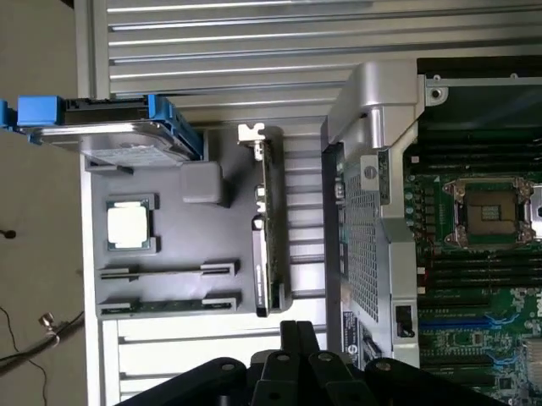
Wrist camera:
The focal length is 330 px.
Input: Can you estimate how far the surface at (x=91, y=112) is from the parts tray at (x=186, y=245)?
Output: 0.181 m.
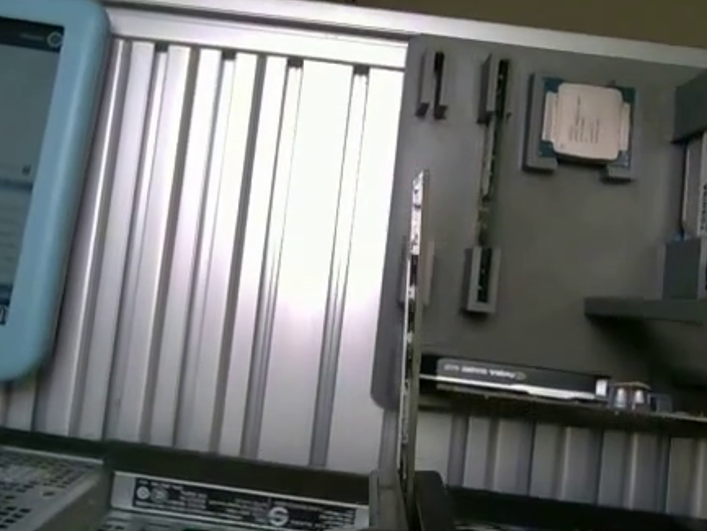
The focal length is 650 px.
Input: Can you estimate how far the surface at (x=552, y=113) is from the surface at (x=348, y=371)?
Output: 0.187 m.
